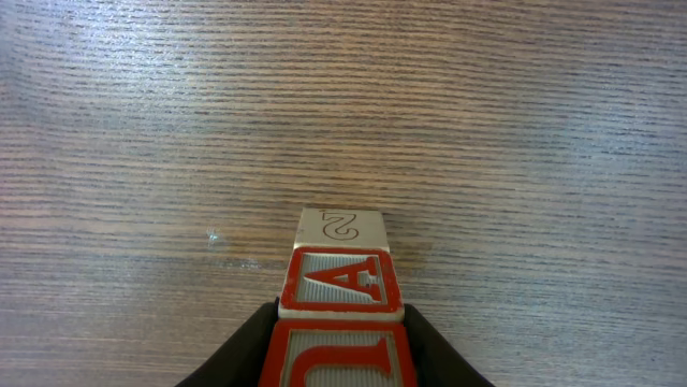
Q: how far are the fingertips from the block near [325, 354]? (Unit: centimeters) A rough figure will do. Digits only.
2
